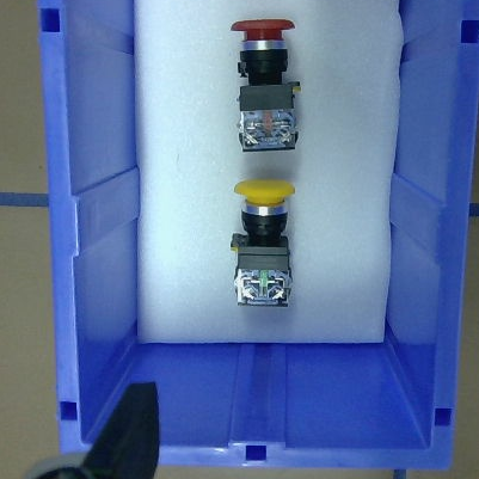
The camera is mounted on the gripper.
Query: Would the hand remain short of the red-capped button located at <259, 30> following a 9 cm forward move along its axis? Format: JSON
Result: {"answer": true}
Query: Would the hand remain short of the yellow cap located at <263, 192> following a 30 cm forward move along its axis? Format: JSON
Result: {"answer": false}
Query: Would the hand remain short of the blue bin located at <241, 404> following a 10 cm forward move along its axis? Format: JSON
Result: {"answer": true}
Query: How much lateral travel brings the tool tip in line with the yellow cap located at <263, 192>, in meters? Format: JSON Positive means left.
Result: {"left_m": 0.029}
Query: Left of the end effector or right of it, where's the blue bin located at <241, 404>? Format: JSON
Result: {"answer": "left"}
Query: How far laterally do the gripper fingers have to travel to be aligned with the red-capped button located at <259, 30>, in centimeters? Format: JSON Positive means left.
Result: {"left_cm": 3.1}
